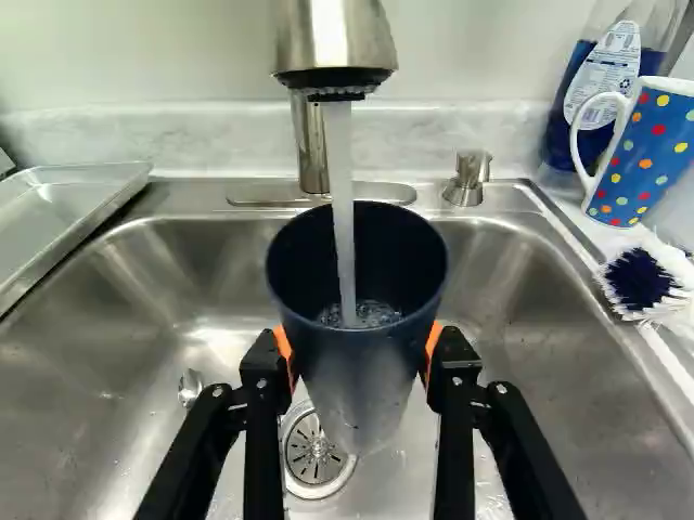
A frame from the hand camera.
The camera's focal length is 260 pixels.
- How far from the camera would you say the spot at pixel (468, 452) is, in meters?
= 0.091
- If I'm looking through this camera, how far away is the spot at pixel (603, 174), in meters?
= 0.261
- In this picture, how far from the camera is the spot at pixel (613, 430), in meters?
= 0.175
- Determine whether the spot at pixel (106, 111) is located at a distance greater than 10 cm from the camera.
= Yep.
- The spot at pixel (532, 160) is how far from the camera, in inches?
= 14.1
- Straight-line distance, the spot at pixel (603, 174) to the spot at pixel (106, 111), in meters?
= 0.623
